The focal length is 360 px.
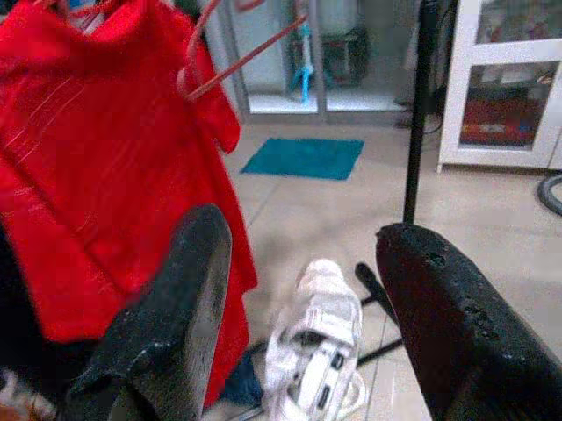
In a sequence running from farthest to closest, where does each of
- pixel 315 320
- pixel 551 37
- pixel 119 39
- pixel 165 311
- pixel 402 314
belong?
pixel 551 37 > pixel 315 320 > pixel 119 39 > pixel 402 314 > pixel 165 311

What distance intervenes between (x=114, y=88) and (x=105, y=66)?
0.023 m

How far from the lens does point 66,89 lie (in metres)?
0.312

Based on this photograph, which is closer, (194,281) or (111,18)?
(194,281)

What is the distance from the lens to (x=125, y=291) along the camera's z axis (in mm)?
364

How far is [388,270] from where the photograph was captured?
0.097 m

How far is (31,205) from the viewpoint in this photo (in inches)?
11.62

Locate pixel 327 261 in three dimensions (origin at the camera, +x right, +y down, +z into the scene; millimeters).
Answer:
(140, 159, 1043)

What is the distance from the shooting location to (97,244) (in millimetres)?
341

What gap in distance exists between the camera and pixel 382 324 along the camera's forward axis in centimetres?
88.3

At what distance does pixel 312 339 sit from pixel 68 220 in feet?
2.011

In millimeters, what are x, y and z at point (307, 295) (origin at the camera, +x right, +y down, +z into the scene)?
(72, 224, 909)

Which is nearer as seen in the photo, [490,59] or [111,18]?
[111,18]

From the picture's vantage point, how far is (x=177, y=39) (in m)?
0.449

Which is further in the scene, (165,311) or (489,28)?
(489,28)

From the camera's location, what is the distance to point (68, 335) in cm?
34.8

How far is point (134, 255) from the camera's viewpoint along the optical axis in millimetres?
390

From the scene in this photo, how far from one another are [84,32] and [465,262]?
1.155 ft

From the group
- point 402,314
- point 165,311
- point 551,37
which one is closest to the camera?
point 165,311

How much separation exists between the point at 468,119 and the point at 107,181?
4.055 ft

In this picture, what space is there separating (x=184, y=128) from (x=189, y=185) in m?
0.079

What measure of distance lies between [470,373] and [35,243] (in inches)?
13.75

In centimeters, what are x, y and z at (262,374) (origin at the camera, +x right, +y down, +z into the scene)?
(-3.8, 38.4, 81.3)
